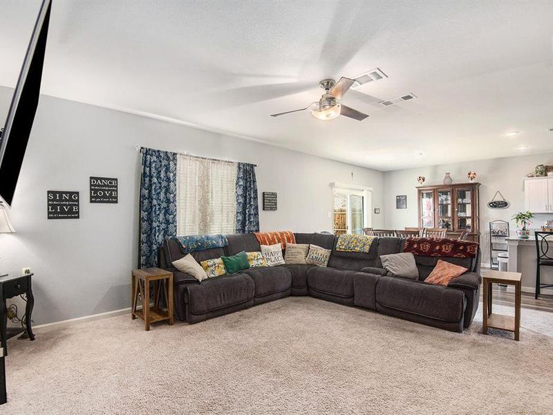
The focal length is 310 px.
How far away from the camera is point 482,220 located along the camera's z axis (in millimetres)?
7755

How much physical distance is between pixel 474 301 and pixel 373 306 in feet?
3.66

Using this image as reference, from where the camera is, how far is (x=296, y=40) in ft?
8.15

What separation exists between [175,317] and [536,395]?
3.46 meters

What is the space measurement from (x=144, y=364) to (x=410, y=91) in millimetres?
3876

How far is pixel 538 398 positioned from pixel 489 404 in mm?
405

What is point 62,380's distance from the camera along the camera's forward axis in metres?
2.35

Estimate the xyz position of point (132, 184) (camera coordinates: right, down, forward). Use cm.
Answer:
(-197, -32, 414)

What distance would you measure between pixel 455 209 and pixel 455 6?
6.74 m

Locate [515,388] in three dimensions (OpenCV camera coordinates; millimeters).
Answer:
(1760, 1335, 2339)

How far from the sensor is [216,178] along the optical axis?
508 cm

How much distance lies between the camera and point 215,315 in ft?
12.4

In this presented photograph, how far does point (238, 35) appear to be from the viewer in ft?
7.90

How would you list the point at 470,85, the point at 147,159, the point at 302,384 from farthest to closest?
the point at 147,159, the point at 470,85, the point at 302,384

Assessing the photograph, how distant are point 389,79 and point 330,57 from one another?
85 centimetres

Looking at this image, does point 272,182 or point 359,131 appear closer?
point 359,131

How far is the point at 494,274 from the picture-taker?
348cm

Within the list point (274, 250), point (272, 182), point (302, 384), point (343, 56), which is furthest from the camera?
point (272, 182)

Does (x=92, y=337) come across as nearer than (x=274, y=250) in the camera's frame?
Yes

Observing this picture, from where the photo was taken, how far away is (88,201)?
373 cm

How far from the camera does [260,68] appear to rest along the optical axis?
2.95 meters

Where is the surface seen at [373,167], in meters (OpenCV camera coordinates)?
(2.71, -1.13, 8.74)

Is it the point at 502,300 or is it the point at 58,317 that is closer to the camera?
the point at 58,317
